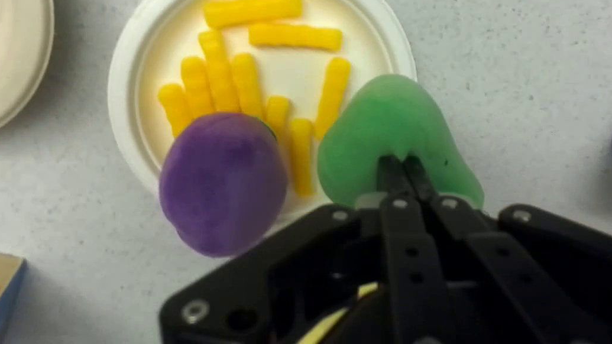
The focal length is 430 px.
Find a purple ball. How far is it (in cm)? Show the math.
Position in the image: (223, 179)
Opposite edges: (177, 229), (272, 134)
Size in the image = sqrt((272 - 177)^2 + (229 - 134)^2) = 134 px
True size: about 6.6 cm
Distance from the camera = focal length * true size / size in the image = 430 * 6.6 / 134 = 21.2 cm
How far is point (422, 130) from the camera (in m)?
0.170
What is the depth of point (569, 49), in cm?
28.9
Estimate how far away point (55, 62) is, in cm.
23.8
